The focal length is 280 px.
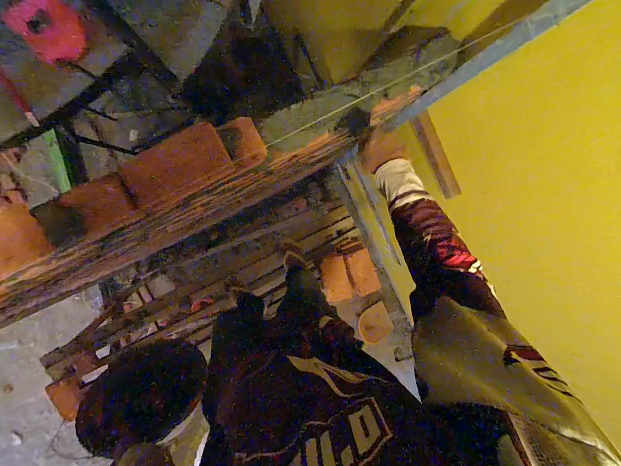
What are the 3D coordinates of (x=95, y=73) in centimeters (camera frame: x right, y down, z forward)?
(-43.2, -32.0, 56.2)

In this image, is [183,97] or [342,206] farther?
[342,206]

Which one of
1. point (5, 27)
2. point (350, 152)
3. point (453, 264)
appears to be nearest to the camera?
point (453, 264)

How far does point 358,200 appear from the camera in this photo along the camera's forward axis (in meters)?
1.294

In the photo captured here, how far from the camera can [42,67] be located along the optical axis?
474mm

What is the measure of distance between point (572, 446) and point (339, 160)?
1220 millimetres

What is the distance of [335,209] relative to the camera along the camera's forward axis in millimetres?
1360

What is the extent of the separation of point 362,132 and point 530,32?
702 millimetres

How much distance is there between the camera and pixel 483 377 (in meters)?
0.241

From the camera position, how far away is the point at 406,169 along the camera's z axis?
18.27 inches

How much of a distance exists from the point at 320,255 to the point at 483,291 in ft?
2.955

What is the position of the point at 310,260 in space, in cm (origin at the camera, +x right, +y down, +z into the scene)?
(-0.1, 12.5, 127.2)

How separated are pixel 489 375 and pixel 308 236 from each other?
1.060 m

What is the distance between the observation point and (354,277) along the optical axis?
3.913ft

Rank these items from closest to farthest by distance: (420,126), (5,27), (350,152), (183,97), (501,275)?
(5,27), (183,97), (501,275), (420,126), (350,152)

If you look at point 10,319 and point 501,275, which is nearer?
point 501,275

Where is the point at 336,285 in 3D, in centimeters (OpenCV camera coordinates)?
(11.3, 22.8, 121.0)

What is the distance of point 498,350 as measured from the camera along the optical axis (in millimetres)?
253

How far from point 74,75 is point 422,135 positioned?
0.973 meters

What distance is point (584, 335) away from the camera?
541 millimetres

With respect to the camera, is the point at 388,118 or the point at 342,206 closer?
the point at 388,118

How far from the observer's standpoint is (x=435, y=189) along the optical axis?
3.475 ft

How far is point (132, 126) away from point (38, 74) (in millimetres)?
229
